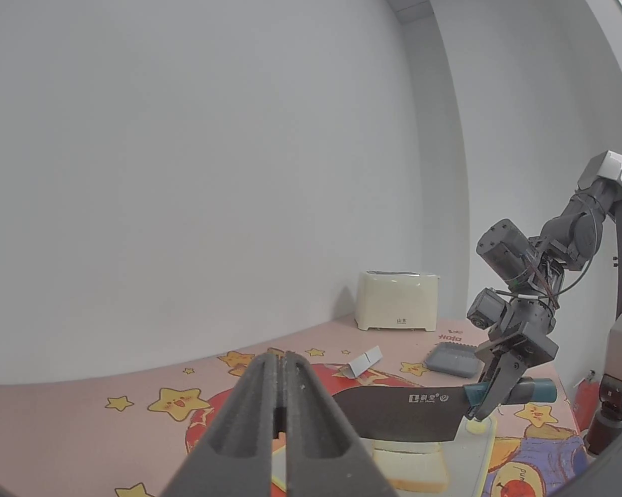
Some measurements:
depth to the spot at pixel [188, 0]: 36.5 cm.
depth at the spot at pixel [352, 230]: 89.0 cm.
the spot at pixel [433, 164] camera depth: 161.5 cm.
dist the spot at pixel [188, 0] to the spot at pixel [79, 232]: 52.0 cm.
